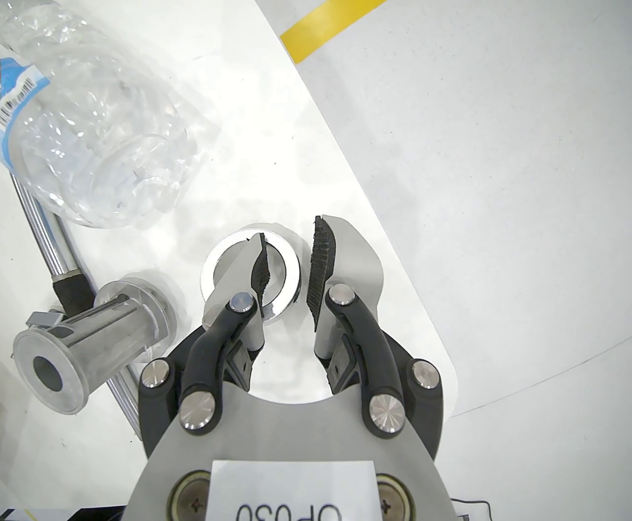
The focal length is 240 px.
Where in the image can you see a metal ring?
(283, 308)

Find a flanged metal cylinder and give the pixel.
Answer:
[74,334]

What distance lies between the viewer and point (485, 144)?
0.598m
